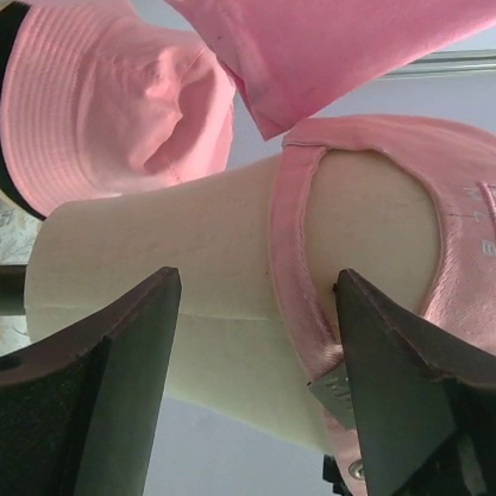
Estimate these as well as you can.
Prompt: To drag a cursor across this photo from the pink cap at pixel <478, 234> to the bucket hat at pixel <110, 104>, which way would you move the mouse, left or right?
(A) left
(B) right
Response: A

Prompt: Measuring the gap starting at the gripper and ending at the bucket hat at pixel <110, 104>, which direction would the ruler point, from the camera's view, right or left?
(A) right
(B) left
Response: B

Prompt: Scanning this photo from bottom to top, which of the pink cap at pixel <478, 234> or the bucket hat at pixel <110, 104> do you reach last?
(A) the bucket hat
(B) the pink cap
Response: A

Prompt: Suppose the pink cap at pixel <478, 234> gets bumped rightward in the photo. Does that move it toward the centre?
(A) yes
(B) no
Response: B

